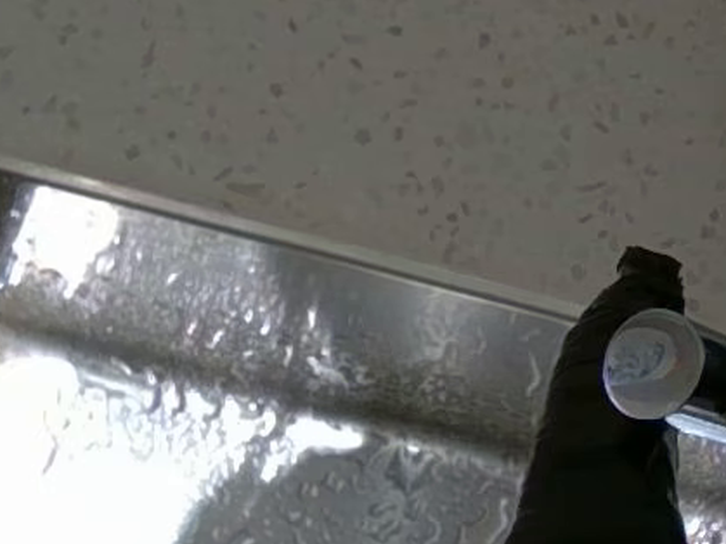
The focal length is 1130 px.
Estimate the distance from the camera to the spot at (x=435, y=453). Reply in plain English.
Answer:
The spot at (x=435, y=453) appears at a camera distance of 39.5 centimetres.
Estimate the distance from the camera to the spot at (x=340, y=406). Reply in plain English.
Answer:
The spot at (x=340, y=406) appears at a camera distance of 39.3 centimetres.
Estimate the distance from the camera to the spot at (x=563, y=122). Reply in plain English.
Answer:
The spot at (x=563, y=122) appears at a camera distance of 20.9 centimetres.
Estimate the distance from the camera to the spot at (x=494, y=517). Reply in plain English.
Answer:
The spot at (x=494, y=517) appears at a camera distance of 39.4 centimetres.
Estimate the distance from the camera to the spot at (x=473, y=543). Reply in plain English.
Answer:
The spot at (x=473, y=543) appears at a camera distance of 39.3 centimetres.
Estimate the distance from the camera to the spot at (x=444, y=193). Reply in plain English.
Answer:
The spot at (x=444, y=193) appears at a camera distance of 21.0 centimetres.
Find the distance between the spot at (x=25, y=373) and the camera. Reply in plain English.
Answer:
In this image, the depth of the spot at (x=25, y=373) is roughly 40.3 centimetres.
